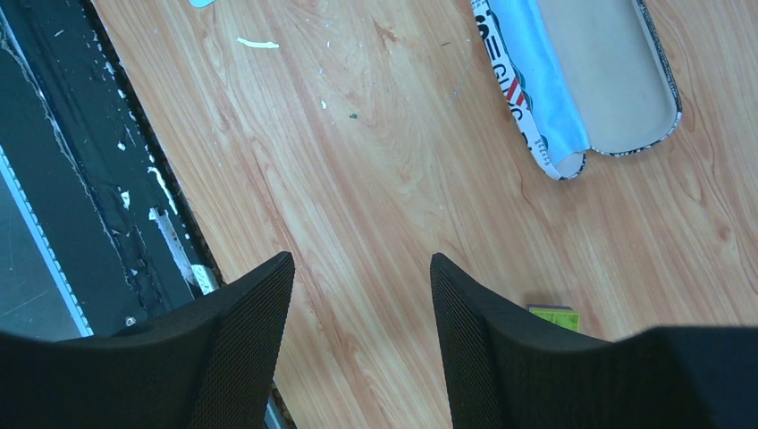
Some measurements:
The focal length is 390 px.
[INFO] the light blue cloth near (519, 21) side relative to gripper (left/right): right
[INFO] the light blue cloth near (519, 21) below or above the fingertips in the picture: above
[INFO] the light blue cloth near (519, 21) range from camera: 0.27 metres
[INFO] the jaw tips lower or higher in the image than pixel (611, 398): higher
